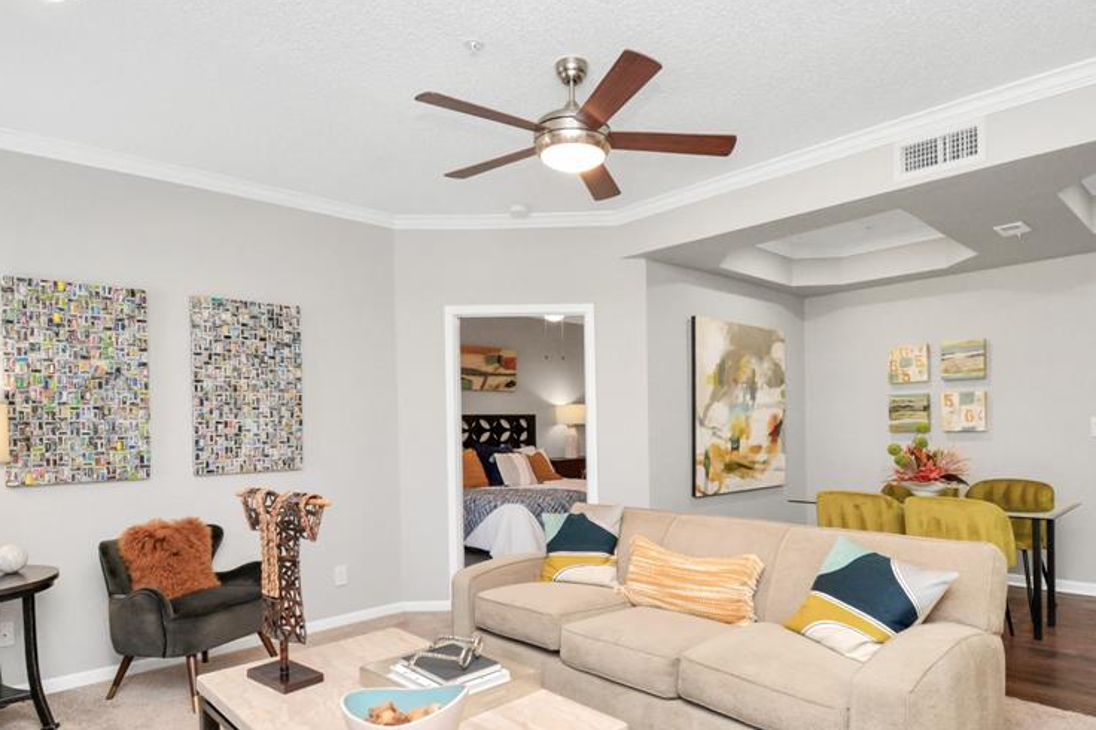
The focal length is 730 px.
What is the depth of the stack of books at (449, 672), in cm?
220.3
